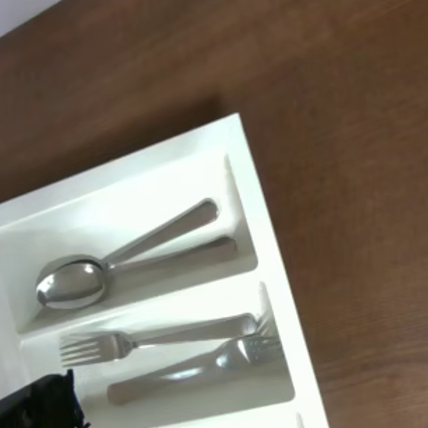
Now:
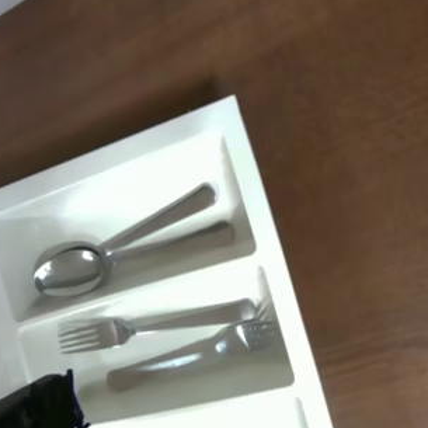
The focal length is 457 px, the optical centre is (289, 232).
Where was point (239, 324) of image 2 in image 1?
[240, 339]
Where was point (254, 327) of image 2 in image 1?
[255, 342]
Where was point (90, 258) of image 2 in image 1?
[92, 272]
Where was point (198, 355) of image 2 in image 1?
[199, 369]
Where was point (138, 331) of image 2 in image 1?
[139, 345]
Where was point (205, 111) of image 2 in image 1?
[209, 128]
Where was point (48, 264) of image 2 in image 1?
[51, 277]
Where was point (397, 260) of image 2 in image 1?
[398, 276]
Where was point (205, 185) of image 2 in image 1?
[207, 201]
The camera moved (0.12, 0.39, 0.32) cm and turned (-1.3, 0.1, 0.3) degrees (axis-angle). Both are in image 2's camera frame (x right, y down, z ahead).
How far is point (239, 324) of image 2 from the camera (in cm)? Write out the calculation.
Same point in image 1: (240, 339)
Lens distortion: small
Corrected for the turn = (240, 339) rotated by (1.3, -0.1, -0.3) degrees = (240, 328)
Parallax in y = 328 − 324 = 4 px, too small to triangulate
Estimated depth ≈ 39.5 cm
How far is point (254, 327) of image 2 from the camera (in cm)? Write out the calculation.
Same point in image 1: (255, 342)
Lens distortion: small
Corrected for the turn = (255, 342) rotated by (1.3, -0.1, -0.3) degrees = (255, 331)
Parallax in y = 331 − 327 = 4 px, too small to triangulate
Estimated depth ≈ 39.1 cm
